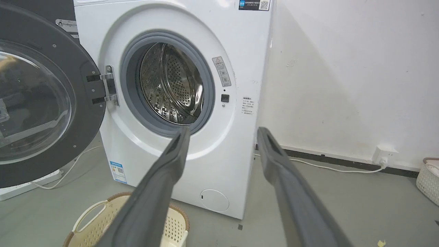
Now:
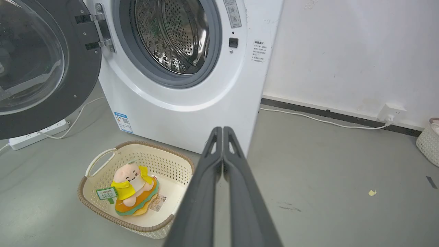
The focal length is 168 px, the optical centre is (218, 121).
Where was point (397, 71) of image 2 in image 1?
[381, 116]
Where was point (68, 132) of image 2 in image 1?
[60, 182]
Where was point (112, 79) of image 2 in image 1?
[112, 130]
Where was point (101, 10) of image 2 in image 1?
[110, 71]
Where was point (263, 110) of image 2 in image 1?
[258, 156]
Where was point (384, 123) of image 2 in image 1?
[380, 166]
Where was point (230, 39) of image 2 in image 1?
[222, 95]
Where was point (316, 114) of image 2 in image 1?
[312, 160]
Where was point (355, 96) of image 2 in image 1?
[346, 141]
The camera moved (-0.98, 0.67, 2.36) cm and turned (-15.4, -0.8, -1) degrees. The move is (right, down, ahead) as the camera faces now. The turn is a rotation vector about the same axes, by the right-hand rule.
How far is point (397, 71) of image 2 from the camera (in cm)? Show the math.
Match in image 1: (381, 116)
Lens distortion: too large to triangulate
Depth ≈ 75.4 cm
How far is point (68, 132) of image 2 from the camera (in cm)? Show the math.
Match in image 1: (60, 182)
Lens distortion: too large to triangulate
Depth ≈ 83.1 cm
